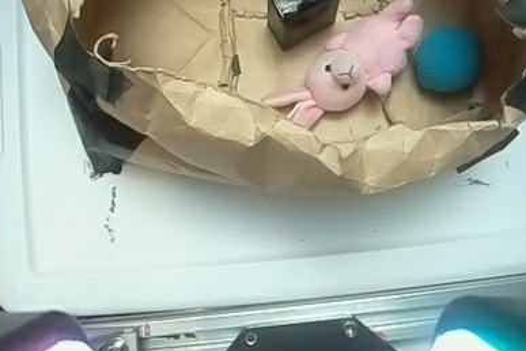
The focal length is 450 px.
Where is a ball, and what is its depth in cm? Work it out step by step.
Location: (449, 57)
Opposite edges: (448, 26), (448, 93)
Size in pixels = 93 - 26 = 67 px
Physical size ≈ 4.1 cm
Depth = focal length * physical size / size in pixels = 450 * 4.1 / 67 = 27.5 cm
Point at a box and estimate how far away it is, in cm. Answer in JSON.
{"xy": [302, 3], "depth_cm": 26.1}
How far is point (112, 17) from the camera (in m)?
0.30
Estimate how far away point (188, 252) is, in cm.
28.2
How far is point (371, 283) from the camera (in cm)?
27.6
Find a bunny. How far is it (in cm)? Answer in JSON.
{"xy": [347, 72], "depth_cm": 26.4}
